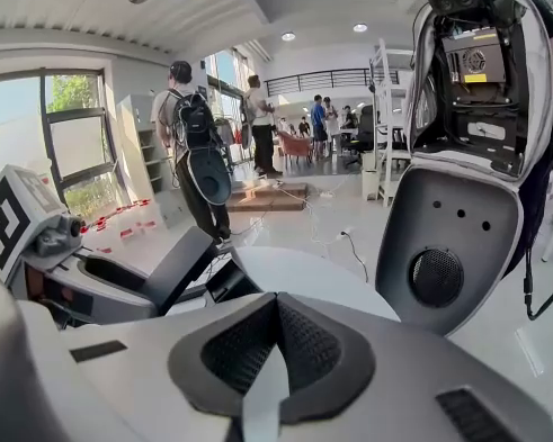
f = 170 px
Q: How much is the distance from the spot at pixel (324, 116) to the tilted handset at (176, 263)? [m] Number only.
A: 4.36
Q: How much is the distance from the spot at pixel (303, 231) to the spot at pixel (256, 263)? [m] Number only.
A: 1.41
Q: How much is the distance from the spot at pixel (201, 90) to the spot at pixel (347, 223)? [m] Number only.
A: 4.05
